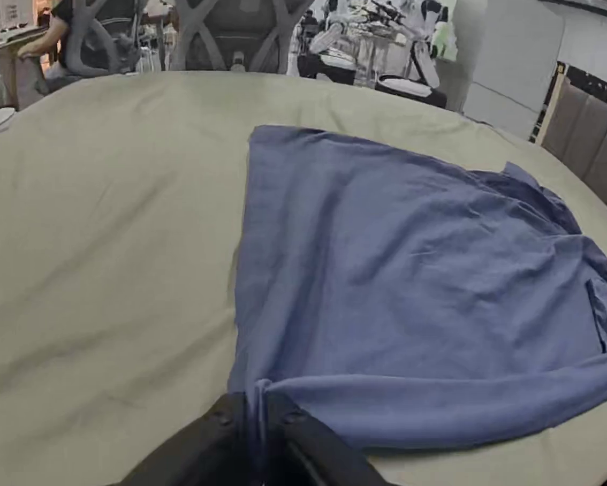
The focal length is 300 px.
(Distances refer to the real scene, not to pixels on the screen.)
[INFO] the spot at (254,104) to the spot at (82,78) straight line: 109.7 centimetres.
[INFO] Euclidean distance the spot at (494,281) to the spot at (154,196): 35.9 centimetres.
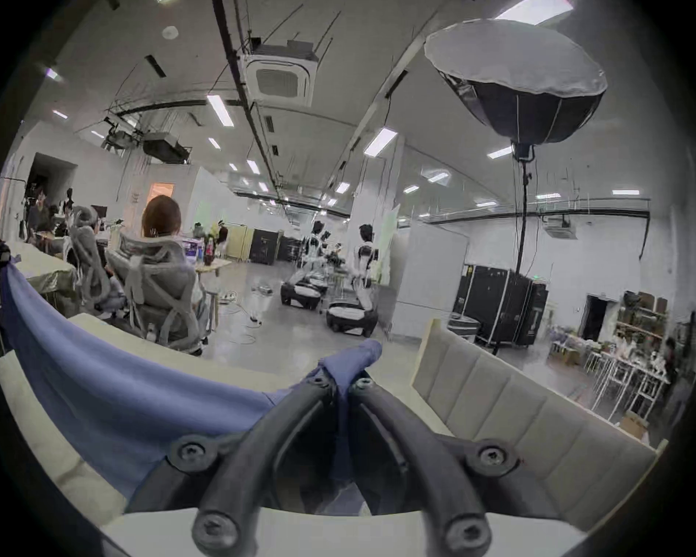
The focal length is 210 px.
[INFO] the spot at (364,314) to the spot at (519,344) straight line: 356.0 centimetres.
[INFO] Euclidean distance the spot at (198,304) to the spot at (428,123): 617.2 centimetres.
